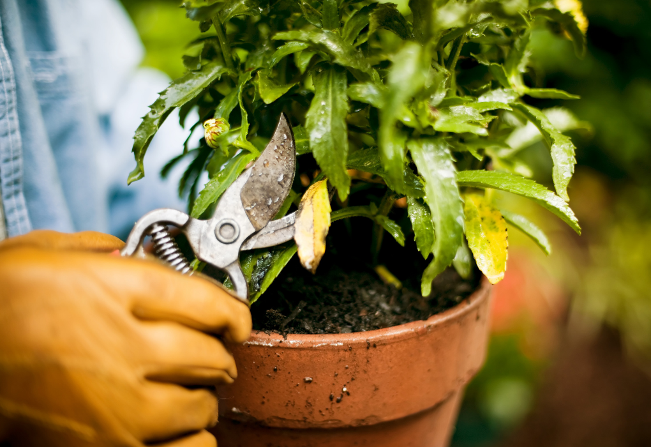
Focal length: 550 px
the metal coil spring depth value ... 266 millimetres
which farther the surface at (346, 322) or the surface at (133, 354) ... the surface at (346, 322)
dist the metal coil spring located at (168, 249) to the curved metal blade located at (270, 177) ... 61 millimetres
